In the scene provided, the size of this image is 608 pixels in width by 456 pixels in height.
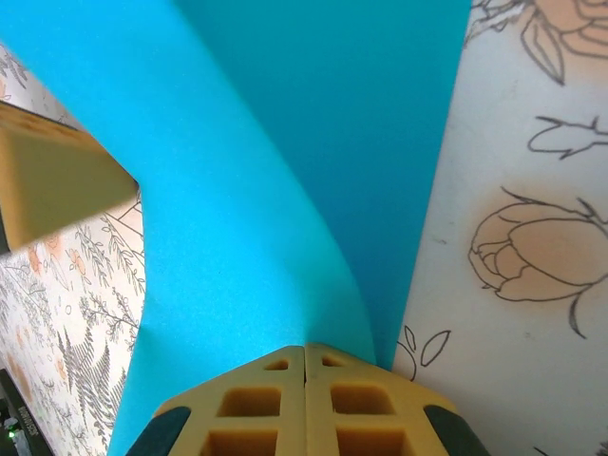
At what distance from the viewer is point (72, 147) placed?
11.0 centimetres

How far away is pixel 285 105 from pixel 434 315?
0.051m

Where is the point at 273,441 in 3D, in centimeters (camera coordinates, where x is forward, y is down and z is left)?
(6.0, 3.4, 0.5)

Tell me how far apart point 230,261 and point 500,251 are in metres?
0.068

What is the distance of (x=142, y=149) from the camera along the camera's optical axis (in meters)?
0.117

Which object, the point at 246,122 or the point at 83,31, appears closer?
the point at 246,122

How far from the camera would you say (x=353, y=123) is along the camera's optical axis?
0.070m

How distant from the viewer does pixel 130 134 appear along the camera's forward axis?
119mm

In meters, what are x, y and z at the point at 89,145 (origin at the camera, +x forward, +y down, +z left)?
(0.121, -0.026, 0.070)

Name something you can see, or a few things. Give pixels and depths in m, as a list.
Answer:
- flowered tablecloth [532, 237]: 0.057 m

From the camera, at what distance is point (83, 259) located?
18.6cm

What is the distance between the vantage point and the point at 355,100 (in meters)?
0.068

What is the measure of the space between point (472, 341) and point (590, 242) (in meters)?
0.025

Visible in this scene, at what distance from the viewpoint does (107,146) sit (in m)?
0.130

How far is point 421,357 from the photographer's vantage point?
0.073m

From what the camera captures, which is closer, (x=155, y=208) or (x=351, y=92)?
(x=351, y=92)

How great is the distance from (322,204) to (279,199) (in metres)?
0.012

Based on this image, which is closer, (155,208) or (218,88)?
(218,88)
